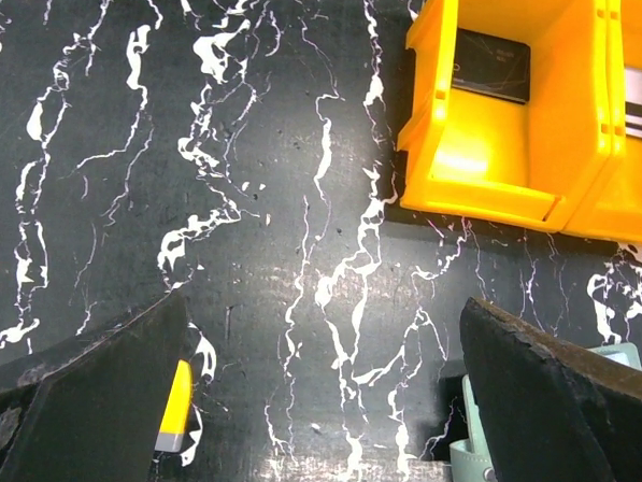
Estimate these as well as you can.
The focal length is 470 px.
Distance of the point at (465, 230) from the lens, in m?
0.349m, roughly.
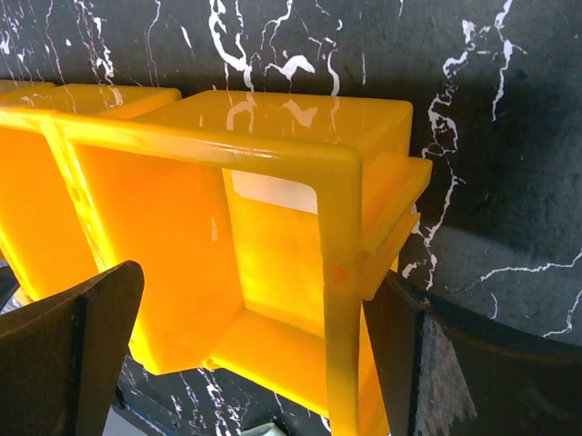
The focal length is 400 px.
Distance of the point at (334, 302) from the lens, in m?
0.121m, roughly.
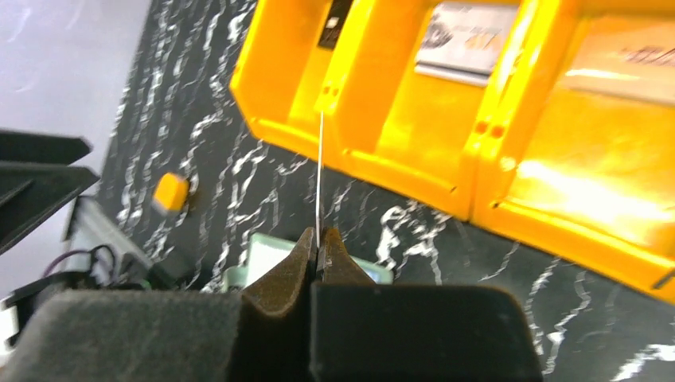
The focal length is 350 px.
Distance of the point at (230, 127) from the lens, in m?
0.445m, roughly.
